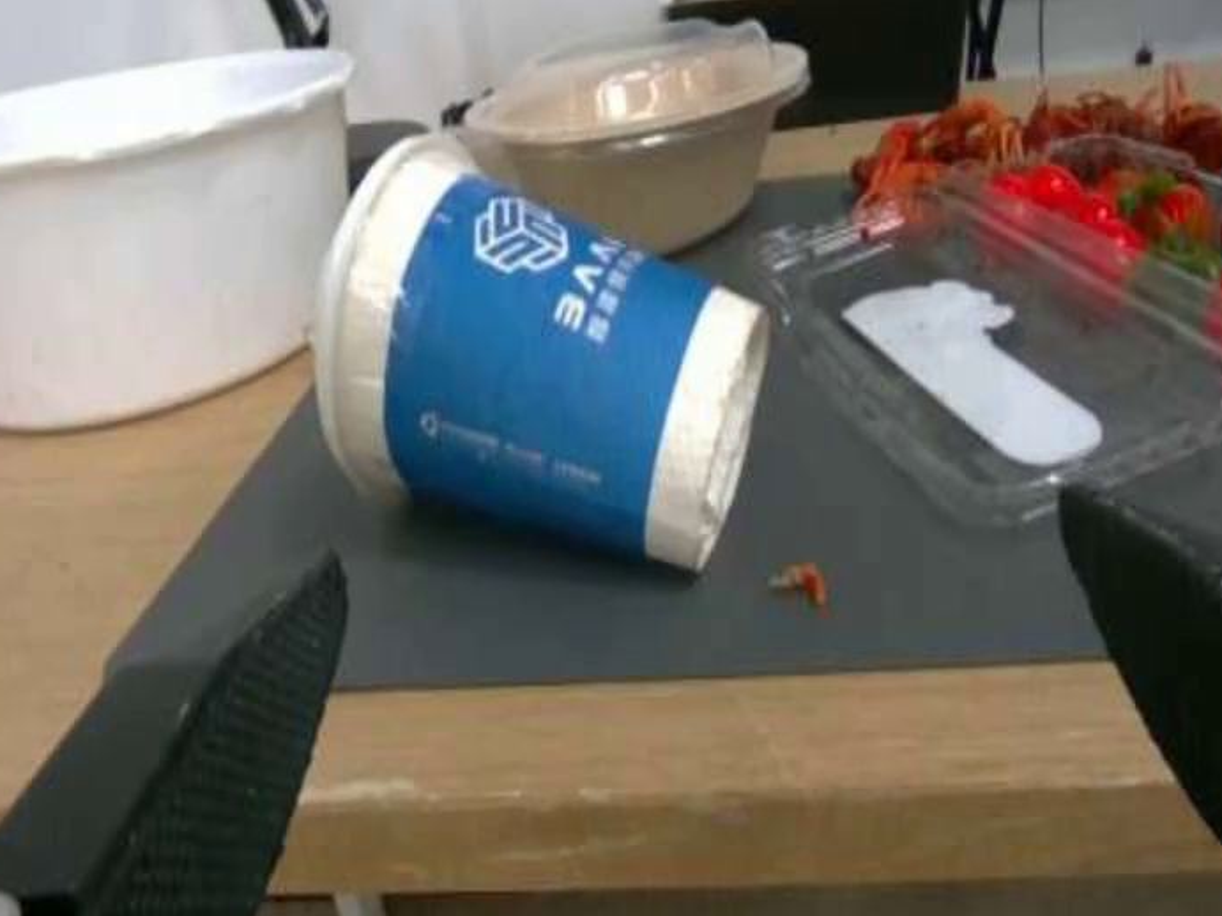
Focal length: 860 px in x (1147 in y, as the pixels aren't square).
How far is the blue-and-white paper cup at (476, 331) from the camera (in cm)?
25.1
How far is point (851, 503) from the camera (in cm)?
26.8
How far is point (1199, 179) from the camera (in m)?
0.385
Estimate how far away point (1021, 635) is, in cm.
21.5
